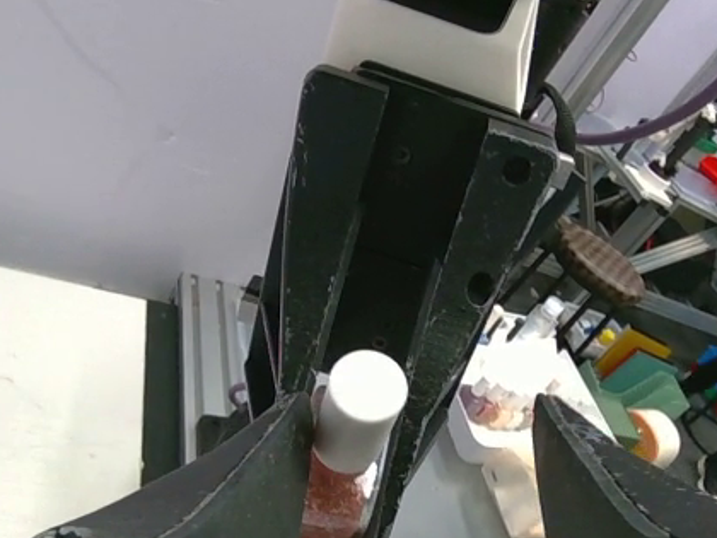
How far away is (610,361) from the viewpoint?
8.688 feet

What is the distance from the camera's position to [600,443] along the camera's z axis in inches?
4.14

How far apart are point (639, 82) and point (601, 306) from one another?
0.900 meters

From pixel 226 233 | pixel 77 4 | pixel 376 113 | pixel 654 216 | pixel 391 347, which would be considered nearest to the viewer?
pixel 376 113

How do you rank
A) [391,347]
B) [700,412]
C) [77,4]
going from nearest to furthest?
[391,347] < [77,4] < [700,412]

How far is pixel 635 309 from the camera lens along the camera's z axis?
3083mm

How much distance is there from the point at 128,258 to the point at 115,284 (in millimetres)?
40

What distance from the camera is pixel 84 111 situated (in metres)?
0.660

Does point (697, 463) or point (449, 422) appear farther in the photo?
point (697, 463)

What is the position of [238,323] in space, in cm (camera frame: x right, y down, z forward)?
(-13.7, 6.4, 78.7)

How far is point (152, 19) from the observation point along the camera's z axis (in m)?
0.617

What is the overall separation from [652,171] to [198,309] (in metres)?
1.982

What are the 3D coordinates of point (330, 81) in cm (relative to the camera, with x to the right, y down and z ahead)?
(-0.7, -4.8, 18.0)

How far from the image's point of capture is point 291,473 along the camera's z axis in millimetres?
127

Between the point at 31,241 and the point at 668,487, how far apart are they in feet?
2.476

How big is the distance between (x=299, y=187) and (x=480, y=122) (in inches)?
2.11

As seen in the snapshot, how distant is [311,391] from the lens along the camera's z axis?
17.6cm

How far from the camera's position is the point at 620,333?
2663 millimetres

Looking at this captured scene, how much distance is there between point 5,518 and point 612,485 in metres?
0.536

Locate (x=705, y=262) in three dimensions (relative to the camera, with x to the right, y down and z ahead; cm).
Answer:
(165.1, -3.8, 304.5)

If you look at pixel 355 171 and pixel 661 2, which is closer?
pixel 355 171

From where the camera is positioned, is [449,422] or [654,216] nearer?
[449,422]

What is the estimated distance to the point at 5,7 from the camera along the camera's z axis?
0.592m
